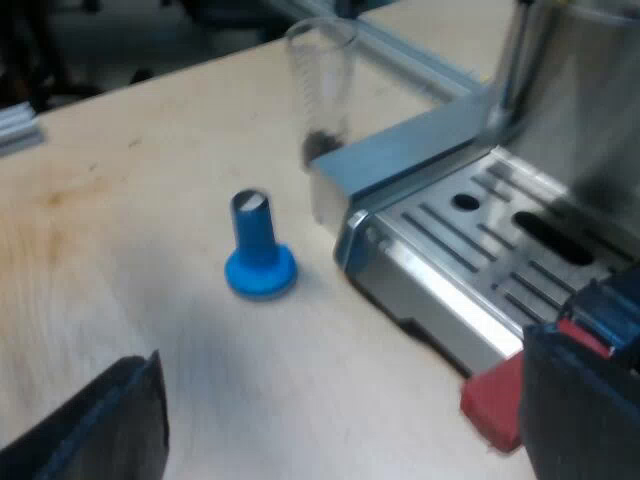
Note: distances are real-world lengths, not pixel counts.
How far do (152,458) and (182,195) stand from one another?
1.404ft

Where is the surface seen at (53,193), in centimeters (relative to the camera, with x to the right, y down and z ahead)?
(-23.0, -4.8, 51.4)

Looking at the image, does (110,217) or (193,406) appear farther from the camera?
(110,217)

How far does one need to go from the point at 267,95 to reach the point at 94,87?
5.024 feet

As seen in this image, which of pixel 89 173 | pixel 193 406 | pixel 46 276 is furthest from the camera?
pixel 89 173

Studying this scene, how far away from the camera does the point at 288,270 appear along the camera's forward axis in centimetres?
42.2

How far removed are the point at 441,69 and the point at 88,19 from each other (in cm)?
232.2

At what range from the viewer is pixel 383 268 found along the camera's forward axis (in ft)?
1.259

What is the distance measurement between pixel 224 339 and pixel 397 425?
125mm

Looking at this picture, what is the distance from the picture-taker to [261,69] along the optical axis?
0.661m

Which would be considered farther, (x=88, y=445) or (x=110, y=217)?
(x=110, y=217)

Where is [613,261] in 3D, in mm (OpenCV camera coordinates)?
(166, 6, 360)

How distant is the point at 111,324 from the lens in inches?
16.12

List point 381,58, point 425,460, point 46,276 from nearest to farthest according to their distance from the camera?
point 425,460
point 46,276
point 381,58

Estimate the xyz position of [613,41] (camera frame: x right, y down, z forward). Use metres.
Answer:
(0.155, -0.115, 0.337)

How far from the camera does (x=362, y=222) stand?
1.297 ft

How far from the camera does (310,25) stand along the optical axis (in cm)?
47.7

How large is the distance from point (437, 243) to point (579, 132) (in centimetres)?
11.1

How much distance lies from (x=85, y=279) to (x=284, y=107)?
0.265 m

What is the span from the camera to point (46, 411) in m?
0.362

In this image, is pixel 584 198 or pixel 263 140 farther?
pixel 263 140

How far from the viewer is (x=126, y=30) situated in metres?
2.429

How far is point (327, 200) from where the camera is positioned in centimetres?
45.1
